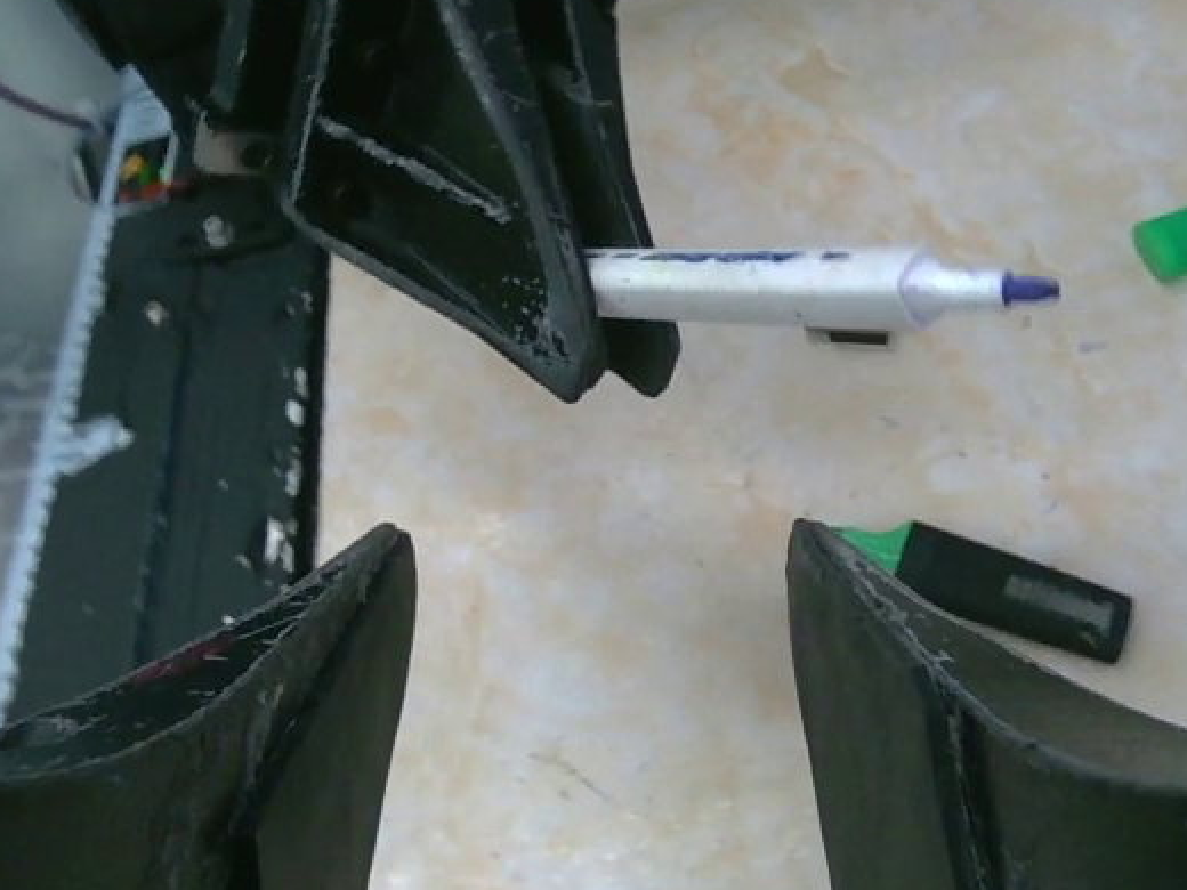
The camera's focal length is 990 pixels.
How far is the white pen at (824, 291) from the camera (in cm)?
14.8
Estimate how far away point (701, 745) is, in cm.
32.8
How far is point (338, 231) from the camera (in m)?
0.206
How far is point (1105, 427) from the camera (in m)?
0.355
